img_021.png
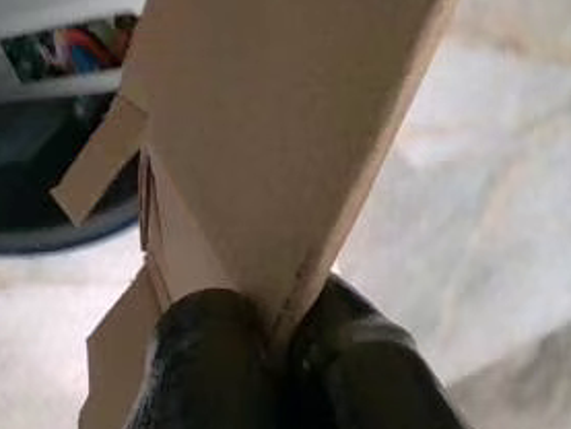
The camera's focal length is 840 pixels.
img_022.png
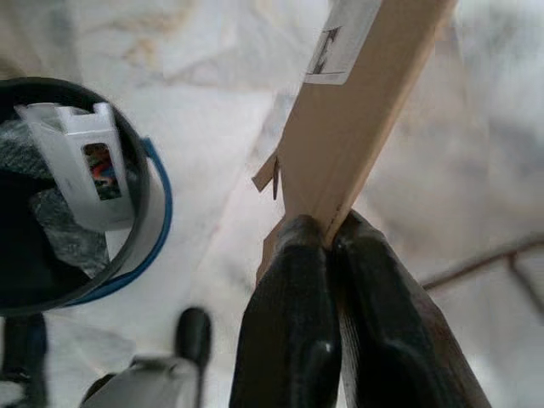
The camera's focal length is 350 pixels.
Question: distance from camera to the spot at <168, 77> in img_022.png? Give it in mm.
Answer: 704 mm

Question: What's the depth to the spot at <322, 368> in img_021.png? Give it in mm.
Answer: 73 mm

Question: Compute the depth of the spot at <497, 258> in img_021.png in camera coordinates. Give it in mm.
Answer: 915 mm

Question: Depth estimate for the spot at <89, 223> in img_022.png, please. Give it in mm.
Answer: 579 mm

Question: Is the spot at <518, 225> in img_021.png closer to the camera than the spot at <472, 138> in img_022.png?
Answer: Nope

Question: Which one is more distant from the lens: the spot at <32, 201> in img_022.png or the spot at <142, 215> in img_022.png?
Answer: The spot at <32, 201> in img_022.png

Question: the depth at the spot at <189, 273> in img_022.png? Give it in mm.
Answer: 649 mm

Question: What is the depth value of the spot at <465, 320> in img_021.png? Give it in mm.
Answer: 899 mm

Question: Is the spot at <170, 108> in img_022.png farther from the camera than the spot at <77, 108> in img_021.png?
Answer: Yep

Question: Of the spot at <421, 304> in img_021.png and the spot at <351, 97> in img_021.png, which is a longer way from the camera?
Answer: The spot at <421, 304> in img_021.png

